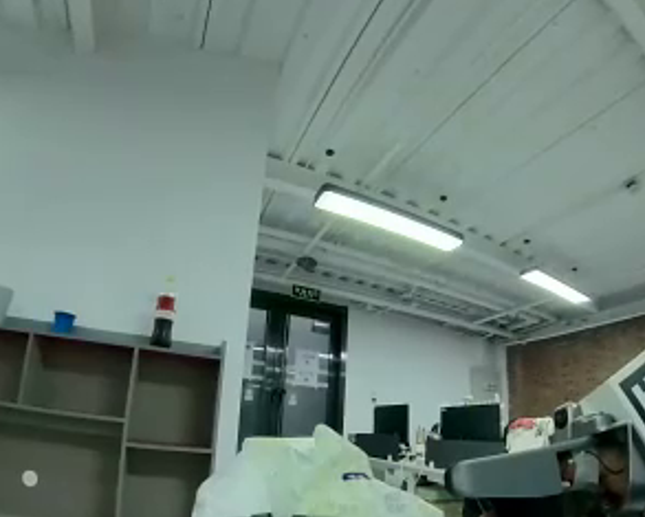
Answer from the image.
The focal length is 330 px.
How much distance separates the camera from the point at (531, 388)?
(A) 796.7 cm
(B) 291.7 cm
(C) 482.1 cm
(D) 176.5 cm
(C)
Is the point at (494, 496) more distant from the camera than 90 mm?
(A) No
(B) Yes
(B)
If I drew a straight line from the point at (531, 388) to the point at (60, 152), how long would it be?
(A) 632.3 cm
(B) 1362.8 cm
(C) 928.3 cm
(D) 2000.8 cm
(A)
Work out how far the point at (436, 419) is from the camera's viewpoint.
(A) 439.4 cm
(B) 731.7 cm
(A)
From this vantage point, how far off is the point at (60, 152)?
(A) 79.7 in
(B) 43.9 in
(B)
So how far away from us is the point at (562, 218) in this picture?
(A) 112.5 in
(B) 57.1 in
(A)
